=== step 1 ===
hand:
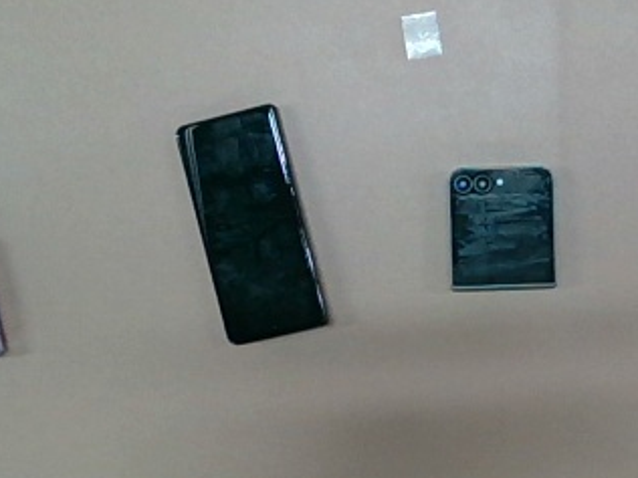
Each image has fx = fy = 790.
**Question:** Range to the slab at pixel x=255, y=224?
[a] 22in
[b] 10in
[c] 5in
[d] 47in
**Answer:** a

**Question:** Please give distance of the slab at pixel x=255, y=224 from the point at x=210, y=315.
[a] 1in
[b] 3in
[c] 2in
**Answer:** b

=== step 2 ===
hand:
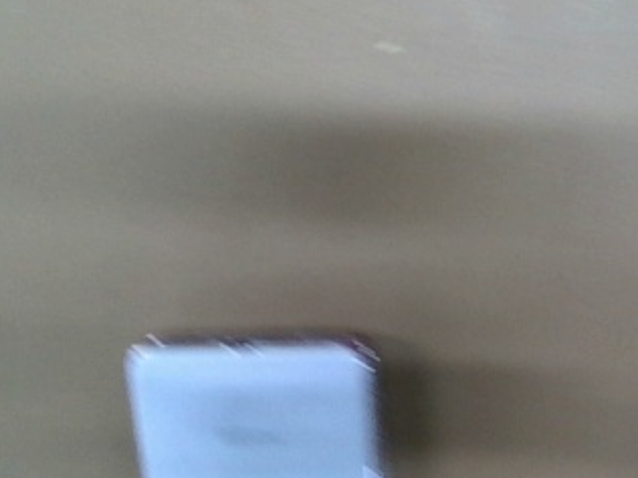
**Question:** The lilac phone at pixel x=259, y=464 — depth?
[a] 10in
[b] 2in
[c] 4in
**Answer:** a

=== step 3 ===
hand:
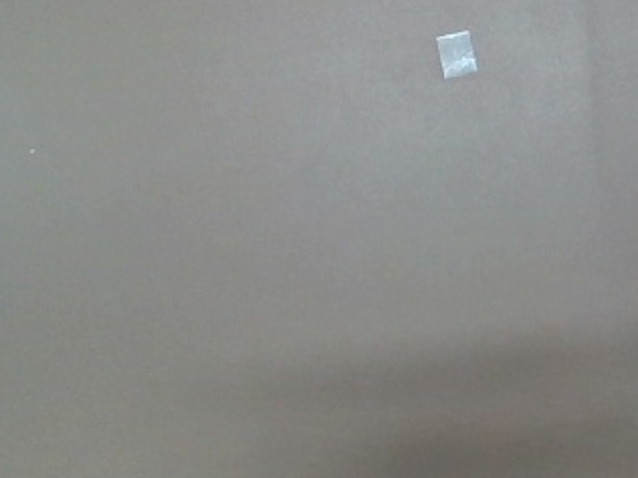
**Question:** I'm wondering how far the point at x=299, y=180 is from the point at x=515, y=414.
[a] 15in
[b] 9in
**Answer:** b

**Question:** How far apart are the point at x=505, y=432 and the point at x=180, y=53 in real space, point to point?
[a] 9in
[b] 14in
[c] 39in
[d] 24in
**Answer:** b

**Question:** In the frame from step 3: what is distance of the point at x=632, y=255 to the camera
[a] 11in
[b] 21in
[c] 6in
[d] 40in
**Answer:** b

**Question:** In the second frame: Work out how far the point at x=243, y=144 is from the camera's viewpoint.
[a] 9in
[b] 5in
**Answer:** a

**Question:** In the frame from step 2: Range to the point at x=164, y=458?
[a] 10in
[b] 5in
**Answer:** a

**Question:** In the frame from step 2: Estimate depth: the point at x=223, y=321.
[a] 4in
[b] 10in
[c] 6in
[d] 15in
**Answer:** b

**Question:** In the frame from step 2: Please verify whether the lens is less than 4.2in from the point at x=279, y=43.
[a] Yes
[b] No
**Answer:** b

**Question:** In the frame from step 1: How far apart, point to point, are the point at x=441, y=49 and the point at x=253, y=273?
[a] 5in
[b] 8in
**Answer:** b

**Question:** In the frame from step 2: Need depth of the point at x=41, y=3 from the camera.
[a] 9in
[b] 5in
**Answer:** a

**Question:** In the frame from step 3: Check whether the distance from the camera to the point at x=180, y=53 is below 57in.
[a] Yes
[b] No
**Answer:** a

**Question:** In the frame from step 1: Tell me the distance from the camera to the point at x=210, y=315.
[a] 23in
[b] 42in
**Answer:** a

